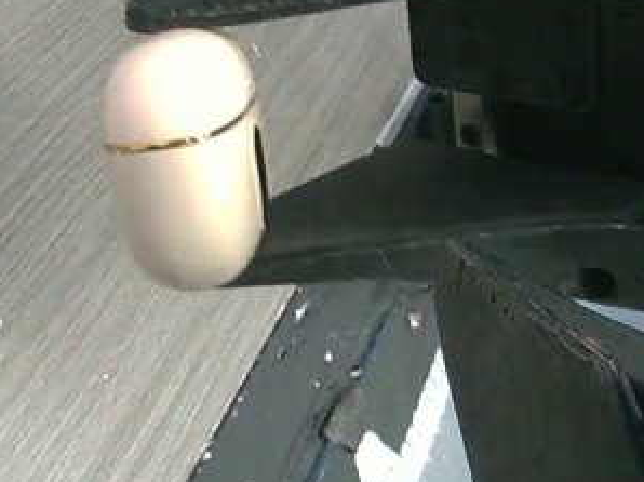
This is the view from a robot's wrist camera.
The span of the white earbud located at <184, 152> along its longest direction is 1.7 inches.
